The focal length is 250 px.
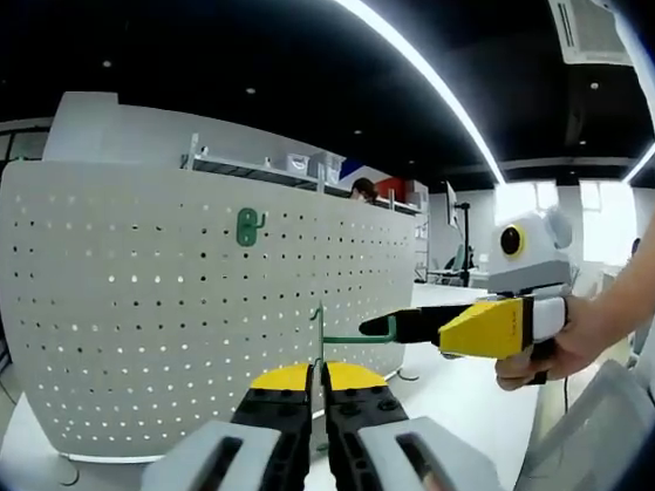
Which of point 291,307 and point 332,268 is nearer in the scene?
point 291,307

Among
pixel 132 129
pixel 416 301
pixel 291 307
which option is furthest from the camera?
pixel 132 129

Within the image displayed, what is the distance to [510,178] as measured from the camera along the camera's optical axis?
4.402m

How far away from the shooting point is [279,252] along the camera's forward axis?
308mm

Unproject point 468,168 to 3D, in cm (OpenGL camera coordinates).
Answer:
(286.5, 155.5, -426.9)

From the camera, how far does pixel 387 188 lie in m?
4.577

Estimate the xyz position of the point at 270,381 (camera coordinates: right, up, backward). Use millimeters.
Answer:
(-22, -54, -87)

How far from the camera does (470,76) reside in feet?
6.450

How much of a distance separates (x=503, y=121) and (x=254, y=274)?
4.035 metres

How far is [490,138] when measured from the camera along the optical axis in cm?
317.5

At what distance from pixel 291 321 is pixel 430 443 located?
0.292 m

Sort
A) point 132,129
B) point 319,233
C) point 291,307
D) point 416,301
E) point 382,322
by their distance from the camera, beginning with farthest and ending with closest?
point 132,129 > point 416,301 > point 319,233 > point 291,307 > point 382,322

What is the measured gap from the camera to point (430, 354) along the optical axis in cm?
62.2

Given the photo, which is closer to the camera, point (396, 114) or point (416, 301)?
point (416, 301)

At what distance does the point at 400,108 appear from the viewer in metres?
2.762

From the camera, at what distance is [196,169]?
213.4 centimetres

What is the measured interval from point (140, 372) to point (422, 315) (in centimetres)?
28.6

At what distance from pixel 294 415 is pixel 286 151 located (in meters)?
3.545

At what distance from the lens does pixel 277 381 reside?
86 mm

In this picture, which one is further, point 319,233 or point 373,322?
point 319,233

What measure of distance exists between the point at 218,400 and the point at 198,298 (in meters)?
0.140

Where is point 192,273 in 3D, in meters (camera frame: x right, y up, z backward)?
(-0.143, -0.030, -0.235)

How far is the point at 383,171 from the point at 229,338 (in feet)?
15.794
